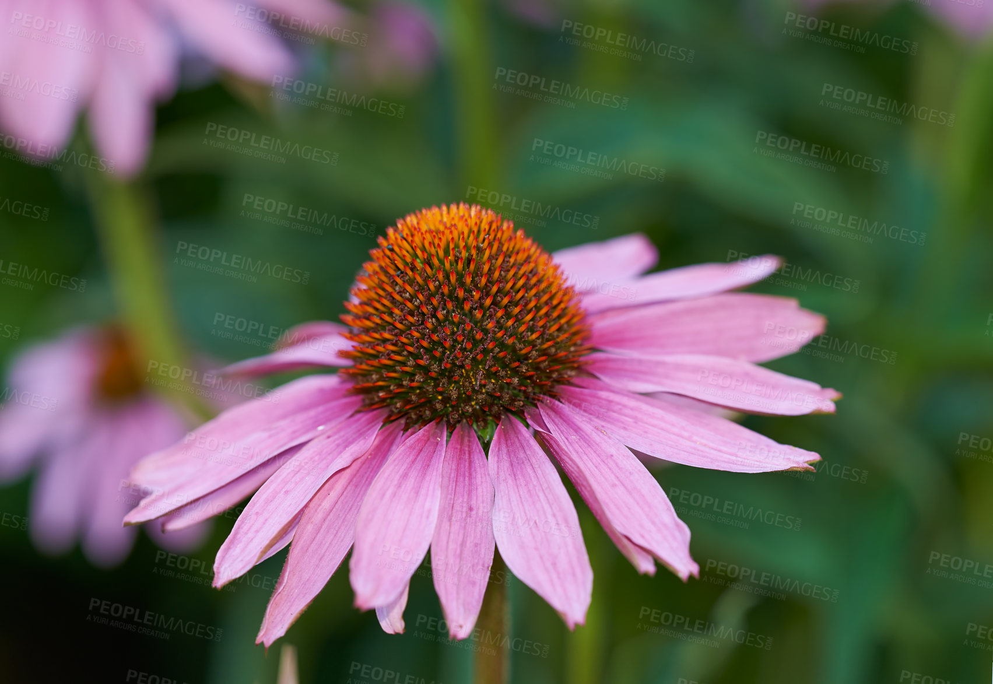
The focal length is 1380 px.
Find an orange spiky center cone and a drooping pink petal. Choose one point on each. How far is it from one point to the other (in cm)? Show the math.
Orange spiky center cone: pixel (461, 319), depth ≈ 18.9 cm
Drooping pink petal: pixel (680, 432), depth ≈ 17.3 cm
Offset across the image ≈ 3.1 cm
Depth offset = 18.9 - 17.3 = 1.6 cm
Distance = sqrt(offset across the image^2 + depth offset^2) = sqrt(3.1^2 + 1.6^2) = 3.5 cm
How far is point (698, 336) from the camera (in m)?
0.193
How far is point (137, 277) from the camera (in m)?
0.265
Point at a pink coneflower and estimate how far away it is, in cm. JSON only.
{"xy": [502, 383], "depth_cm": 18.4}
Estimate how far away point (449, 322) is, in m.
0.190
